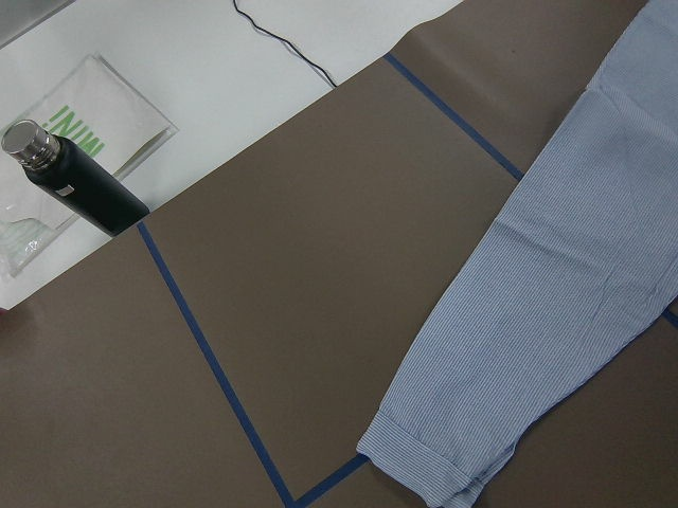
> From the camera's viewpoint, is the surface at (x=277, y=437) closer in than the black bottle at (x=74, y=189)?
yes
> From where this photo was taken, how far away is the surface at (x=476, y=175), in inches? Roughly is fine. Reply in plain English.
The surface at (x=476, y=175) appears at a camera distance of 23 in.
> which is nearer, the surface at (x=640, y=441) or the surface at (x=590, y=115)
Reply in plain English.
Comparing the surface at (x=640, y=441) with the surface at (x=590, y=115), the nearer to the camera is the surface at (x=640, y=441).
